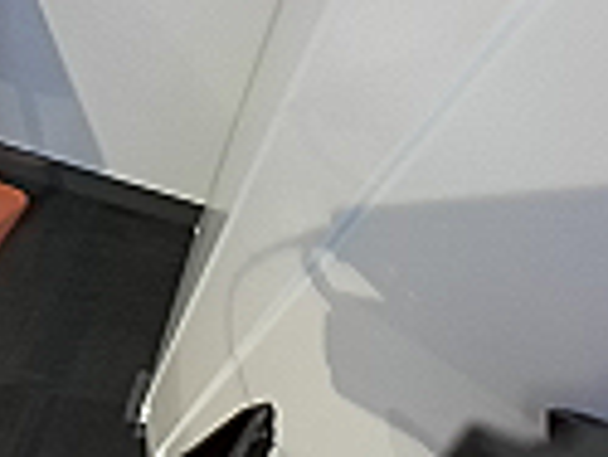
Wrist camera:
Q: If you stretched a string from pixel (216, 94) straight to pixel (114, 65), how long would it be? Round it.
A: around 20 cm
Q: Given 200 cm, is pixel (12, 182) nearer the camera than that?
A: yes
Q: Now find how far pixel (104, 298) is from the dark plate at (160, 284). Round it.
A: not visible
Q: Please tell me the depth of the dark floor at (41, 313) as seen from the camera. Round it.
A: around 96 cm
